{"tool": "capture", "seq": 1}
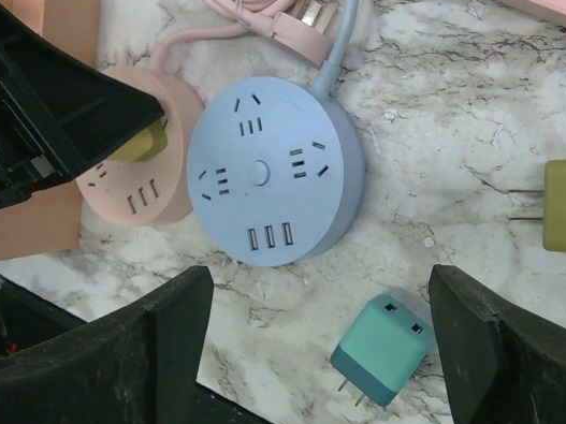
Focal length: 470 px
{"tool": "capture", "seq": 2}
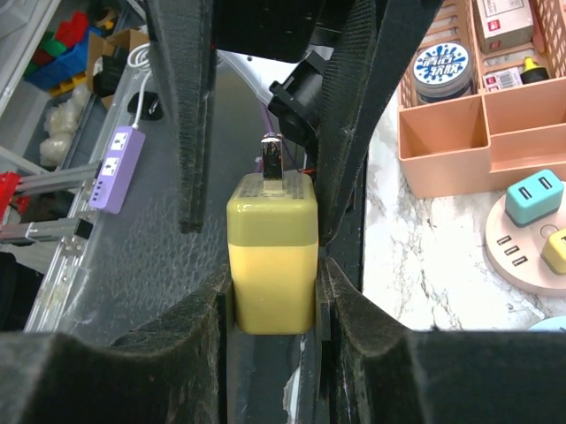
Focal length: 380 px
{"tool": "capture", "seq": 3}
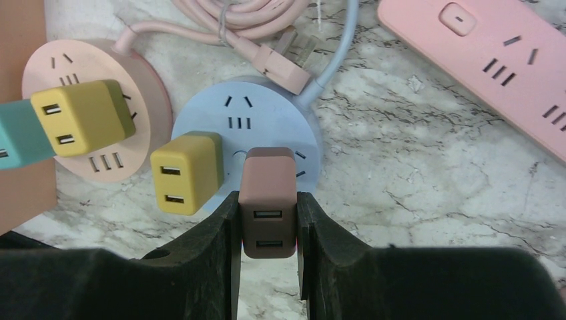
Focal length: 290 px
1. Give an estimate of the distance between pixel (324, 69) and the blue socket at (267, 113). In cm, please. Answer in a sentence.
Taking depth into account, pixel (324, 69) and the blue socket at (267, 113) are 4.6 cm apart.
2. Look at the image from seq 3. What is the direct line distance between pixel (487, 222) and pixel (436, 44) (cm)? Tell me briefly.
The distance separating pixel (487, 222) and pixel (436, 44) is roughly 14.0 cm.
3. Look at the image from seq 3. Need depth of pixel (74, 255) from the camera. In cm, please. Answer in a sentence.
The distance between the camera and pixel (74, 255) comes out to 3.4 cm.
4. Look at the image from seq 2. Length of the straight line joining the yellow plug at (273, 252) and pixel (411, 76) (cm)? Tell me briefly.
The yellow plug at (273, 252) and pixel (411, 76) are 41.0 cm apart.
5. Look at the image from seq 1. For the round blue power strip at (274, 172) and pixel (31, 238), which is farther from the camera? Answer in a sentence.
When the round blue power strip at (274, 172) and pixel (31, 238) are compared by camera distance, the farther is pixel (31, 238).
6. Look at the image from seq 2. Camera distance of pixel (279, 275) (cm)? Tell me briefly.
The distance between the lens and pixel (279, 275) is 11.4 cm.
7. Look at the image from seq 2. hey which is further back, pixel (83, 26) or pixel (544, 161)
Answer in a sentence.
Comparing pixel (544, 161) and pixel (83, 26), the more distant object is pixel (83, 26).
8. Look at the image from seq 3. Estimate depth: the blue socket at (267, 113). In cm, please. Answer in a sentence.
The camera is separated from the blue socket at (267, 113) by 18.6 cm.
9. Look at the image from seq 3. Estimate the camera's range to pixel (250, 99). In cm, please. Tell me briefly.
The range from the camera to pixel (250, 99) is 18.4 cm.
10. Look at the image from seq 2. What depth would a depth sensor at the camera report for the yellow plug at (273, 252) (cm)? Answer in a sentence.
The yellow plug at (273, 252) appears at a camera distance of 11.1 cm.
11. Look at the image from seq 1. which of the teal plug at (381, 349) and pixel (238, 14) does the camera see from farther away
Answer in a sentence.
Ranking the teal plug at (381, 349) and pixel (238, 14) by depth, the farther comes out as pixel (238, 14).
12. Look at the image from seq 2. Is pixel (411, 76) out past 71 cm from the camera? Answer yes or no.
no
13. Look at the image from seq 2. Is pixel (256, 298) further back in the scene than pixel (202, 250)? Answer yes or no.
no
